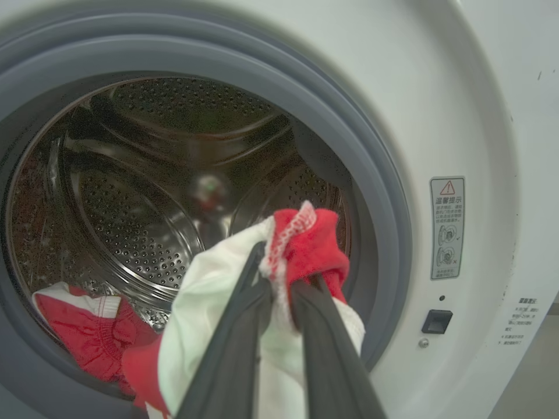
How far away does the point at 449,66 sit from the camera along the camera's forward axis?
16.5 cm

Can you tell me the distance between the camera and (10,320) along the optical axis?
0.22 metres

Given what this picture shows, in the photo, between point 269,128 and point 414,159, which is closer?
point 414,159

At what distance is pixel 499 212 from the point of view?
0.20m

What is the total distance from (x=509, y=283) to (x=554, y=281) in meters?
0.05

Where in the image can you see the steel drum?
(140, 191)

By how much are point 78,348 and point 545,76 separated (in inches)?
16.55

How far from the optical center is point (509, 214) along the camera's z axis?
200 millimetres

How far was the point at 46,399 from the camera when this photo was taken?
0.22 metres

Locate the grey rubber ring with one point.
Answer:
(366, 191)

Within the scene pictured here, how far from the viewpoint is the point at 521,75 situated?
16.2cm

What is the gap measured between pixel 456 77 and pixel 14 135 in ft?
0.87

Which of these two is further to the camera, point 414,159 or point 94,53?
point 414,159

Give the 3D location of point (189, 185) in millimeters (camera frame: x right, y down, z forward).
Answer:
(-147, -38, 461)

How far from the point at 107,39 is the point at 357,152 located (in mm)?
147

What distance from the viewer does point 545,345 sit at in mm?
995

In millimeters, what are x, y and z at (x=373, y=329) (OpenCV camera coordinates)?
(75, 96, 228)

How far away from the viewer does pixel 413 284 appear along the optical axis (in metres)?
0.22

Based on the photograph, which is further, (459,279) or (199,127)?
(199,127)
